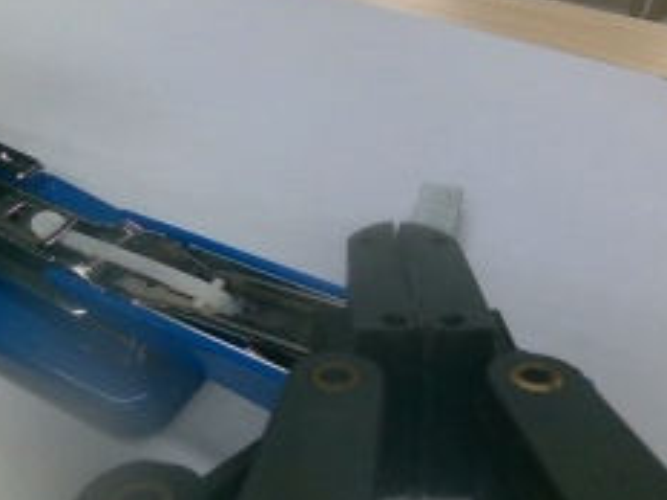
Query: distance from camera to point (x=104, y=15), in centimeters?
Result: 30.1cm
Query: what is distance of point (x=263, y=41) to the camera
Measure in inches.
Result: 11.0in
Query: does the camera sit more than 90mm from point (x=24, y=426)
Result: Yes
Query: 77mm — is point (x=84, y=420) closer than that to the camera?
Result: No
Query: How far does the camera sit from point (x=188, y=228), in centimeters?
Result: 19.3cm
